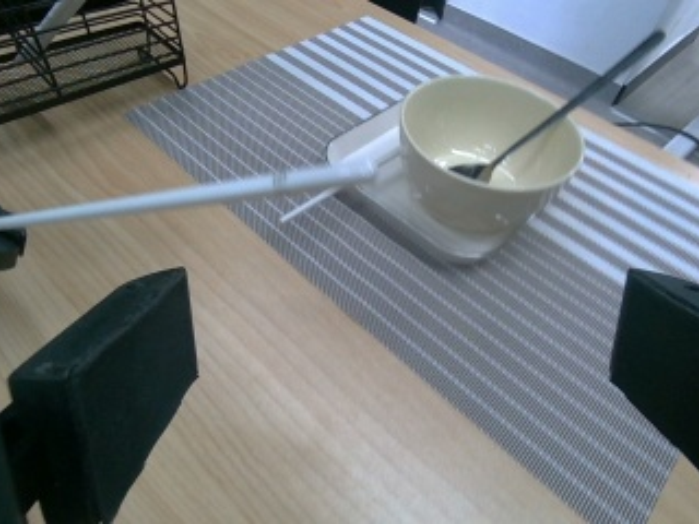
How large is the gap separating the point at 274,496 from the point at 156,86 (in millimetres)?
360

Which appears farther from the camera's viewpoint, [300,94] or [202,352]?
[300,94]

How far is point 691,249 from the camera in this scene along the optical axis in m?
0.341

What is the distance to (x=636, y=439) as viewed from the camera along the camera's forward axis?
0.820 ft

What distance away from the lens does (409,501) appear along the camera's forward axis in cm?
22.5

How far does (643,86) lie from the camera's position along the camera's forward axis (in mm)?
1724

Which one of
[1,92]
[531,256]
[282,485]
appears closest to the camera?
[282,485]

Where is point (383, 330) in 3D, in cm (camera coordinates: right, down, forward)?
(2.0, 4.1, 28.2)

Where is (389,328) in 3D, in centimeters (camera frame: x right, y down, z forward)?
(2.4, 4.0, 28.3)

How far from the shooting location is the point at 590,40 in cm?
156.2

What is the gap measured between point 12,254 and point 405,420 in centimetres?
20.7

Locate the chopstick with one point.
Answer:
[182,199]

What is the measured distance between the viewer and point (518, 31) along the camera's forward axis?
1.722m

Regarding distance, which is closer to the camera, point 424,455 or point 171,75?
point 424,455

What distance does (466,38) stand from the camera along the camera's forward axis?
5.986 feet

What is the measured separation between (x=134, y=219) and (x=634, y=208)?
0.371 meters

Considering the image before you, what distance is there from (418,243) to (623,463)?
17.2 centimetres

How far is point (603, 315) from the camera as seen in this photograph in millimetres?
299
